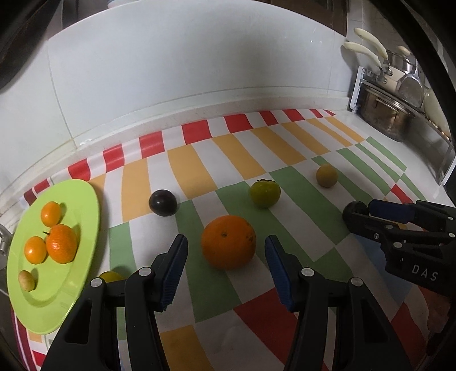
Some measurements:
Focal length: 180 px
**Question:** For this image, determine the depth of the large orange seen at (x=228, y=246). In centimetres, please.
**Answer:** It's roughly 11.3 centimetres from the lens.

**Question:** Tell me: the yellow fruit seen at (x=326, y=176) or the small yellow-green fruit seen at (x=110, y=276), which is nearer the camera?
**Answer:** Closer: the small yellow-green fruit

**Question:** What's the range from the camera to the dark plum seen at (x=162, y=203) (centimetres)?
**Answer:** 15.5 centimetres from the camera.

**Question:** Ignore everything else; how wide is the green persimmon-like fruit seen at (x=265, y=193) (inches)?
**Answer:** 1.2 inches, roughly.

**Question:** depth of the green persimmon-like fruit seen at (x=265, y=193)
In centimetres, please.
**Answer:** It's roughly 16.0 centimetres from the lens.

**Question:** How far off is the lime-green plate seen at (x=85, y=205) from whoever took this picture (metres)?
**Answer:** The lime-green plate seen at (x=85, y=205) sits about 0.157 metres away.

